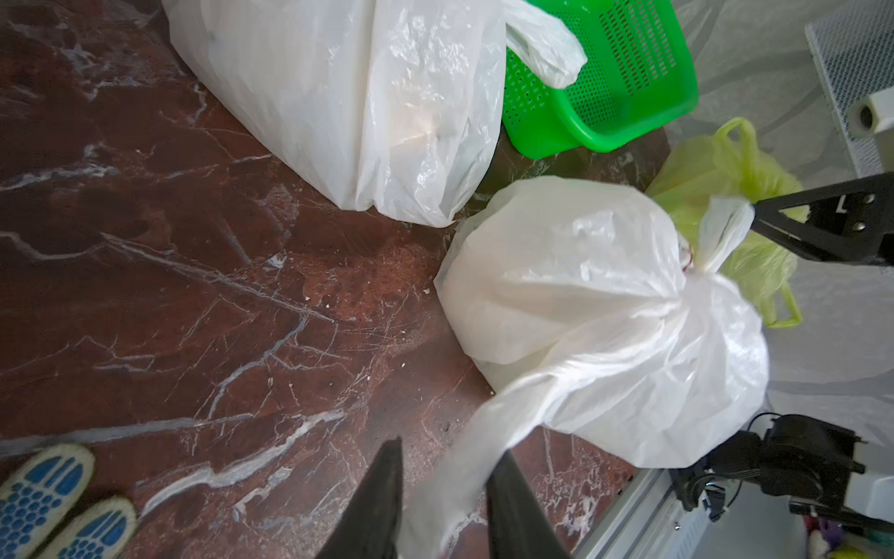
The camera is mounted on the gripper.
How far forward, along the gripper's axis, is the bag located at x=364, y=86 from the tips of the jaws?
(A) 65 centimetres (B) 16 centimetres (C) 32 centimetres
B
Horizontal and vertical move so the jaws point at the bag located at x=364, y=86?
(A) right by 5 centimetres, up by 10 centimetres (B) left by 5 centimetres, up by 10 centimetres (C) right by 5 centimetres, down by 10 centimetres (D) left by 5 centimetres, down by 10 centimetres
B
